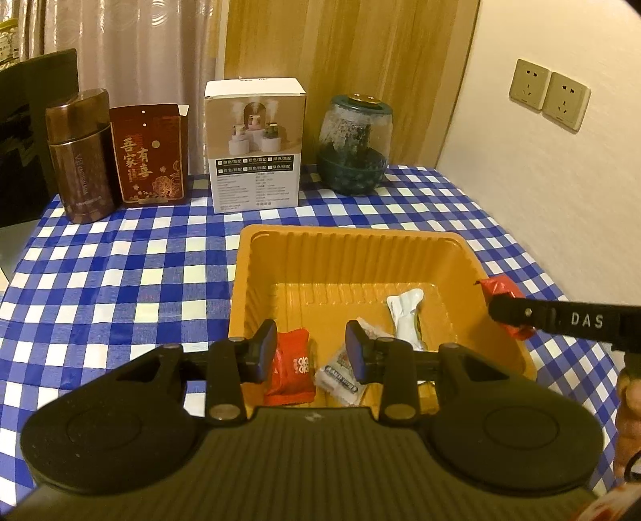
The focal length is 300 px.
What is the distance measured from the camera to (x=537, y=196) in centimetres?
42.5

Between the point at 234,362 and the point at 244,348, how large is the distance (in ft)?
0.048

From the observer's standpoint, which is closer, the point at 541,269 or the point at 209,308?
the point at 209,308

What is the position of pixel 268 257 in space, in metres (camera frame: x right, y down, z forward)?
(-0.047, 0.005, 0.324)

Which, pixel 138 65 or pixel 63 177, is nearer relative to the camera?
pixel 63 177

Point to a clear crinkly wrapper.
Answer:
(341, 371)

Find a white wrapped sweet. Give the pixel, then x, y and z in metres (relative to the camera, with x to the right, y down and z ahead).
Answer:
[405,311], at (0.098, 0.061, 0.299)

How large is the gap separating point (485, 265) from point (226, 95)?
446mm

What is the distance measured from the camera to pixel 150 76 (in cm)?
97.2

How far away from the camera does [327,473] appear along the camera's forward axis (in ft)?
0.141

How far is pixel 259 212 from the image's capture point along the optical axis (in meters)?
0.441

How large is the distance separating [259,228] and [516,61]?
1.861ft

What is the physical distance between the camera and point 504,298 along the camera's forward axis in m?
0.179

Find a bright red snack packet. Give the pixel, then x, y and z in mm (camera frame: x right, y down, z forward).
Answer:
(291,367), at (-16, 93, 231)

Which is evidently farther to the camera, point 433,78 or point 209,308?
point 433,78

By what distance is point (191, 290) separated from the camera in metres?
0.317

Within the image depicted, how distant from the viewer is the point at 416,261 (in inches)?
13.83

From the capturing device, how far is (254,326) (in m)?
0.248

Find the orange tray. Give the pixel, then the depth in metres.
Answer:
(353,241), 0.329 metres

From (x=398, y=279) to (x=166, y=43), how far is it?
4.107ft

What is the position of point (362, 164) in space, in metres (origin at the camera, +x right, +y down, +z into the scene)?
(0.082, -0.143, 0.463)
